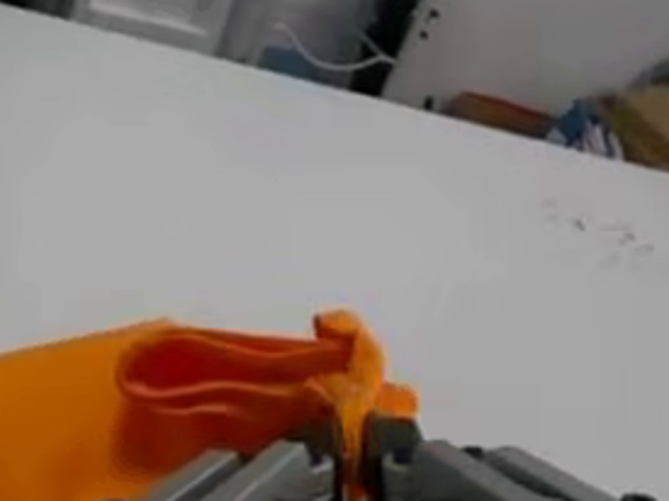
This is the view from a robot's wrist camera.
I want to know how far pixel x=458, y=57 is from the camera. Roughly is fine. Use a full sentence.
Looking through the camera, pixel x=458, y=57 is about 2.2 m away.
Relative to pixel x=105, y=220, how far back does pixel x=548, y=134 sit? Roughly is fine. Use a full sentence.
How much farther pixel x=548, y=134 is than pixel x=105, y=220 from the camera: 1.9 m.
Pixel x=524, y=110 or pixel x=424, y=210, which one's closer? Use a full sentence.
Of pixel x=524, y=110 and pixel x=424, y=210, the one nearer the lens is pixel x=424, y=210.
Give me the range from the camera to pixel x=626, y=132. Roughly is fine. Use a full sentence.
Seen from the camera, pixel x=626, y=132 lies at a depth of 2.3 m.
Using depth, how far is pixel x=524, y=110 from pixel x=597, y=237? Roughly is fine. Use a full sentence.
Between pixel x=524, y=110 and pixel x=597, y=237, the distance is 1.8 m.
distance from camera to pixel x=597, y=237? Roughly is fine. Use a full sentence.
From the lens, pixel x=597, y=237 is about 0.7 m away.
